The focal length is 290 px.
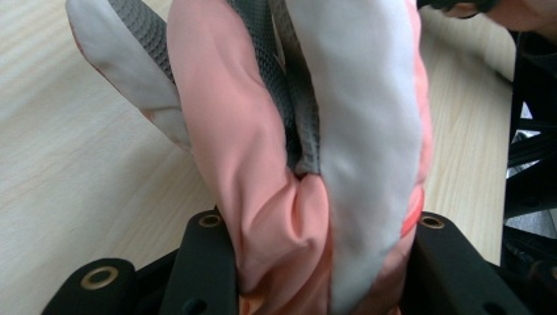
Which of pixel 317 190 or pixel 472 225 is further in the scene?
pixel 472 225

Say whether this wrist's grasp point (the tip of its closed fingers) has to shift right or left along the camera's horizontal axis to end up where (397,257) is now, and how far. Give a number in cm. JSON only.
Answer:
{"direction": "right", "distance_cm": 1.8}

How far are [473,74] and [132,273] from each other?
1.080 ft

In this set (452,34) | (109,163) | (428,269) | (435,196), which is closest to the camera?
(428,269)

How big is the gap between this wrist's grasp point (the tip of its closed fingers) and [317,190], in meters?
0.052

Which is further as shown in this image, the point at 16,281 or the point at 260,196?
the point at 16,281

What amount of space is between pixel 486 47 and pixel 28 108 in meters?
0.393

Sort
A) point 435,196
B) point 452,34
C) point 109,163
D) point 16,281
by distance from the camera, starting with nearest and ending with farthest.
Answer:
point 16,281, point 109,163, point 435,196, point 452,34

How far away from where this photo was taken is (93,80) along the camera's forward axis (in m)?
0.139

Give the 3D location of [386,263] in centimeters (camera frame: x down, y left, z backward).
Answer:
(2.4, -2.5, -6.5)

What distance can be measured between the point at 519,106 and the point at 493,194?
0.156 metres

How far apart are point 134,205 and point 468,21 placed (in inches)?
14.45

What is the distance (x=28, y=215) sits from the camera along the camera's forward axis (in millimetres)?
112

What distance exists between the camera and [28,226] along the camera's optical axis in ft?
0.365

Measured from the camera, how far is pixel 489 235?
214 millimetres

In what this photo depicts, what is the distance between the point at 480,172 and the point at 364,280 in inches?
8.83

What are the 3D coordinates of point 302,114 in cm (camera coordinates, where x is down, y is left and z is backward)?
(-1.0, -0.6, -6.6)

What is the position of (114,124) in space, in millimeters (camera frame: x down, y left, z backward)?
(-16, 79, -136)

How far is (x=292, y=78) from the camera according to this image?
7.1 centimetres

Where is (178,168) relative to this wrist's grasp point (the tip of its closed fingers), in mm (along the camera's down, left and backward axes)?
(-2, 59, -27)

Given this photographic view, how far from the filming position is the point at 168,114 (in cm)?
7.1

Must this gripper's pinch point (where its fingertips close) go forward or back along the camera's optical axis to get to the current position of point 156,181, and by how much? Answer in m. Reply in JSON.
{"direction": "forward", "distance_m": 0.021}

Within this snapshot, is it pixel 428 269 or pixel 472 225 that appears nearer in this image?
pixel 428 269

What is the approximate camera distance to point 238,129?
0.205 feet

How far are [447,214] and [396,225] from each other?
0.570ft

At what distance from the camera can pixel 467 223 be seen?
8.20 inches

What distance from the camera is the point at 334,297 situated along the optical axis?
0.214 feet
